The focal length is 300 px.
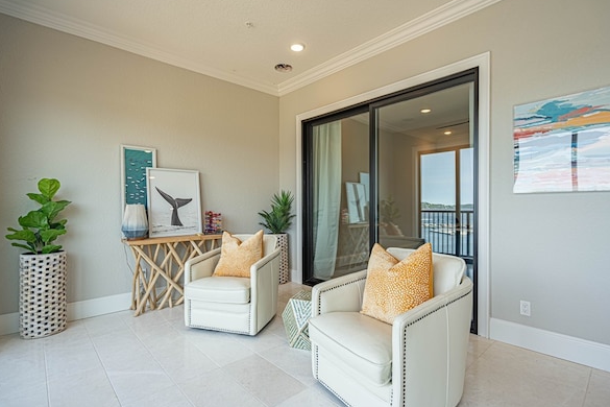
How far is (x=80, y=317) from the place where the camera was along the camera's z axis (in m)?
3.03

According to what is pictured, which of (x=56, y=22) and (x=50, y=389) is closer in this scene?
(x=50, y=389)

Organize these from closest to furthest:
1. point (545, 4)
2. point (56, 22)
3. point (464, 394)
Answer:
point (464, 394) < point (545, 4) < point (56, 22)

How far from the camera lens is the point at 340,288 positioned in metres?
1.96

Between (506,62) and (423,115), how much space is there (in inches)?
31.4

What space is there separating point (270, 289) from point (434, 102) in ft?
7.87

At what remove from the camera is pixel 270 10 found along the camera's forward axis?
278 centimetres

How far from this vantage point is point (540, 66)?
7.48 ft

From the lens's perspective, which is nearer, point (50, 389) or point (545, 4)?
point (50, 389)

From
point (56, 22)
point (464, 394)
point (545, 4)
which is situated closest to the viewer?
point (464, 394)

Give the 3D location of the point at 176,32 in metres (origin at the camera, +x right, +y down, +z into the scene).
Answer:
(-1.31, -1.74, 3.15)

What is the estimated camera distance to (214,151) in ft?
13.2

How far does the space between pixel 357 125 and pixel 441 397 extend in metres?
3.01

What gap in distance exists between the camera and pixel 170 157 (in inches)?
144

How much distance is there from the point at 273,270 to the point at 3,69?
296 centimetres

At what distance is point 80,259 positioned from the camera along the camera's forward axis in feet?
10.1

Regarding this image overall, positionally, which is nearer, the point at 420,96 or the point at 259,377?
the point at 259,377

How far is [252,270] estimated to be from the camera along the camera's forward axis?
2527mm

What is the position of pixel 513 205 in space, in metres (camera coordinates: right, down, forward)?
(1.68, 0.01, 2.41)

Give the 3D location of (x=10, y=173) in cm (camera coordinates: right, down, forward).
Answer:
(-261, -26, 276)

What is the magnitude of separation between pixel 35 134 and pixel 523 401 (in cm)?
430

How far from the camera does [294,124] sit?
177 inches

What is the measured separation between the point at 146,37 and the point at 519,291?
426cm
